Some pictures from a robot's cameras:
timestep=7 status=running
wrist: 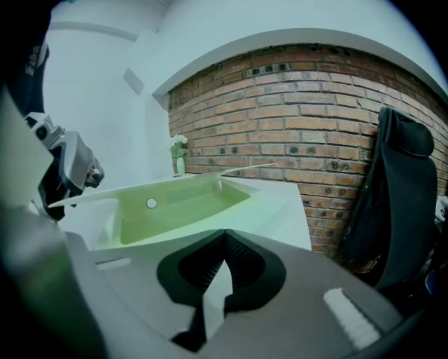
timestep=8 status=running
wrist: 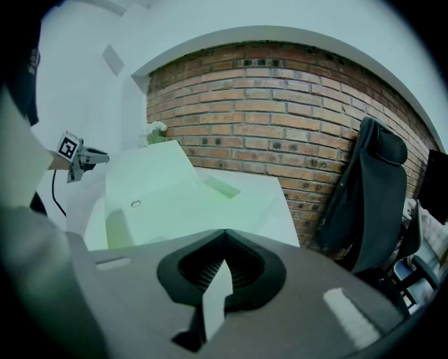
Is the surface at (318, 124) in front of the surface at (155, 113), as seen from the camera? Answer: Yes.
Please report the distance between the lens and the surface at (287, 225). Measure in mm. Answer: 201
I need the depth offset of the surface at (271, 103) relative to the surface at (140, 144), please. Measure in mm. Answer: -243
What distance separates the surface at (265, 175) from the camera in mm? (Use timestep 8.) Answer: 503
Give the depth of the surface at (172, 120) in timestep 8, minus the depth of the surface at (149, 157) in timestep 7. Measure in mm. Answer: -130
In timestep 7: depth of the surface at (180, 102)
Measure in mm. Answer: 656
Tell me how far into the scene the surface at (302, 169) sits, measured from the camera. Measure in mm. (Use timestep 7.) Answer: 409
